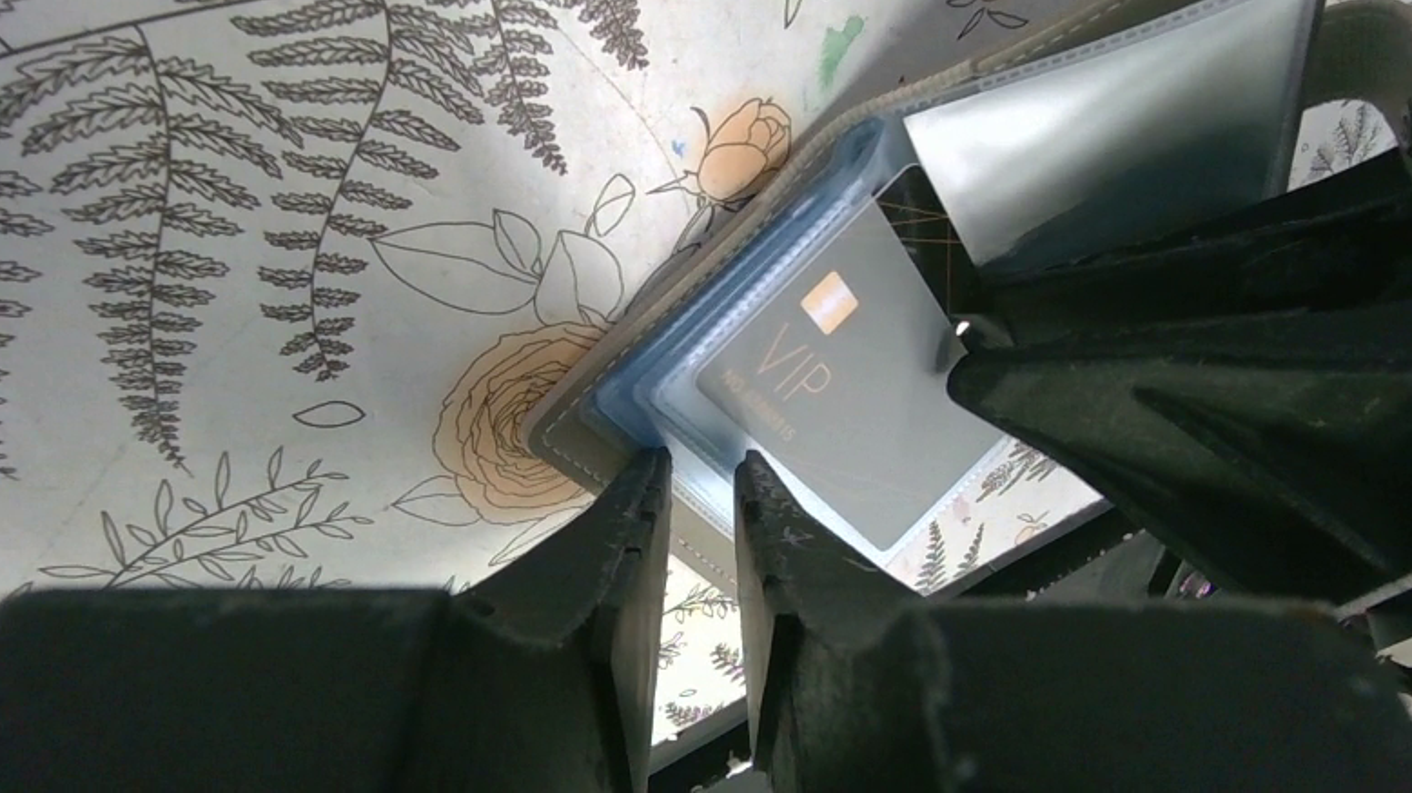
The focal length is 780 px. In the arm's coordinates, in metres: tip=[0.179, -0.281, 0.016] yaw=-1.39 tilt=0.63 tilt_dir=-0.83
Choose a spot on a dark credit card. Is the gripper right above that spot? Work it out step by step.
Dark credit card: pixel (839, 398)
Where the gripper would land: (698, 464)
Gap right in the image ≈ 0.030 m
Gap up in the image ≈ 0.008 m
Image right, in the arm's axes = (cos(yaw), sin(yaw)) = (cos(-1.39), sin(-1.39)) = (0.180, -0.984)
Image up, in the arm's axes = (-sin(yaw), cos(yaw)) = (0.984, 0.180)
Move = gap right × image right + gap up × image up = 0.030 × (0.180, -0.984) + 0.008 × (0.984, 0.180) = (0.013, -0.028) m
New position = tip + move = (0.179, -0.281) + (0.013, -0.028) = (0.192, -0.309) m
Distance to move = √(0.013² + (-0.028)²) = 0.031 m
Lined up (within 0.02 m)? 0.031 ≥ 0.02, so no
